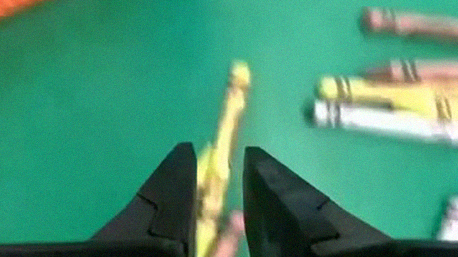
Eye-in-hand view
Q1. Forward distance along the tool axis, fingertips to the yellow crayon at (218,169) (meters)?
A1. 0.068

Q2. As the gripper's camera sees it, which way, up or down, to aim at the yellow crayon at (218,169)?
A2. down

